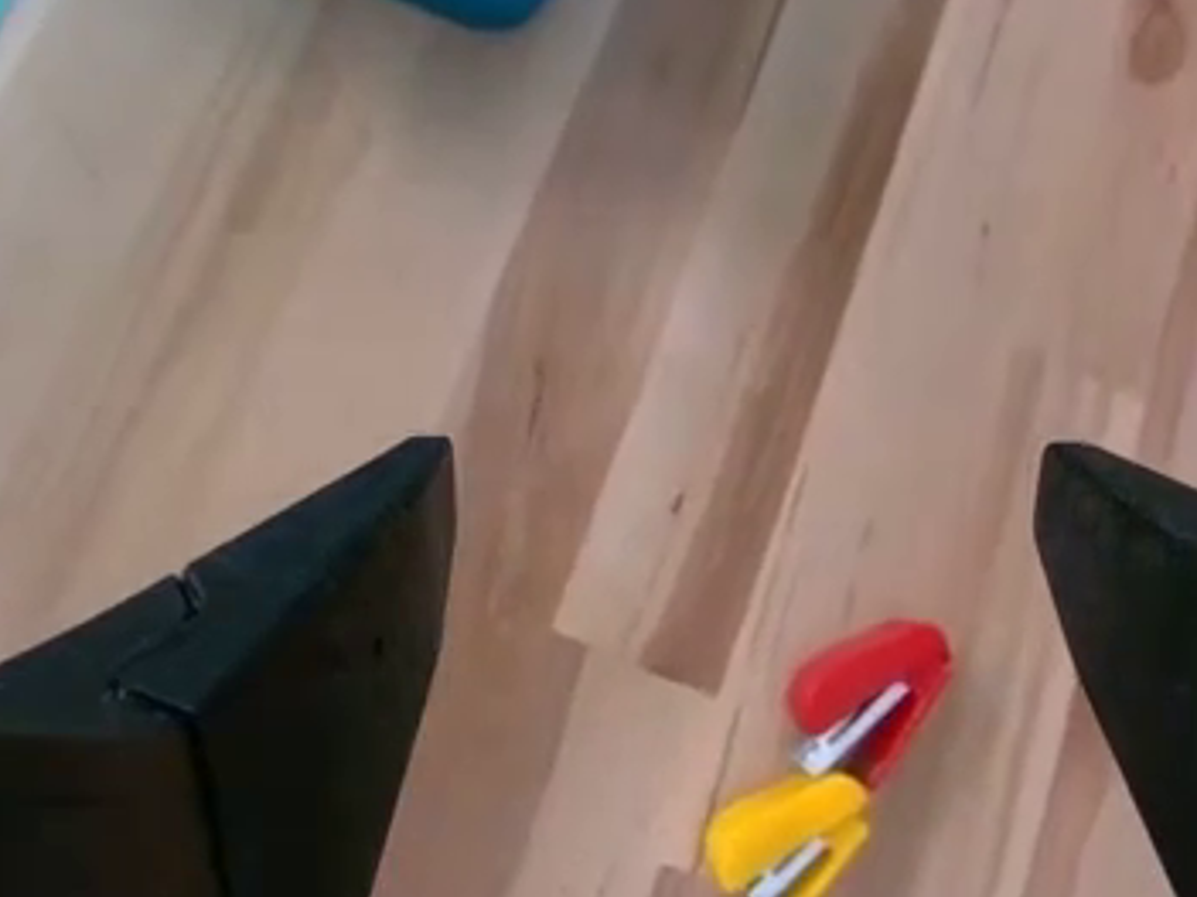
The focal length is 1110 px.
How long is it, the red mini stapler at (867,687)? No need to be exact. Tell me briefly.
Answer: The overall length of the red mini stapler at (867,687) works out to 4 centimetres.
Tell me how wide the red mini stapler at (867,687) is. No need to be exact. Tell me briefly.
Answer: Measured across, the red mini stapler at (867,687) comes to 3 centimetres.
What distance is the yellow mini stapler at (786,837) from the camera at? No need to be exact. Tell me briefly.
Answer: The estimated depth of the yellow mini stapler at (786,837) from the camera is 25 centimetres.
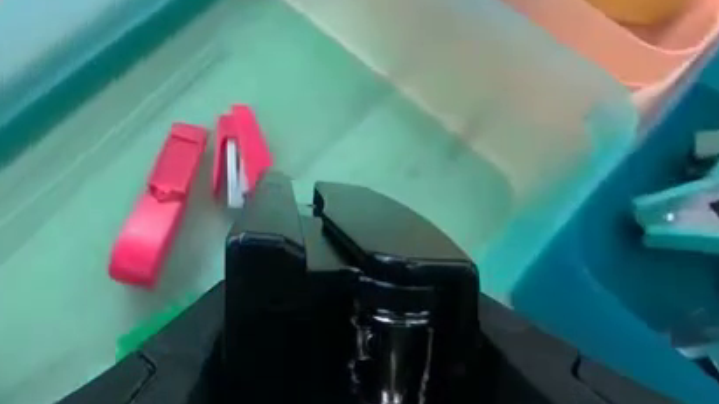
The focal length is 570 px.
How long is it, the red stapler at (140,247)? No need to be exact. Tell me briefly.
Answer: The overall length of the red stapler at (140,247) works out to 7 centimetres.
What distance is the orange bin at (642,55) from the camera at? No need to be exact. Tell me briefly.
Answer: The estimated depth of the orange bin at (642,55) from the camera is 20 centimetres.
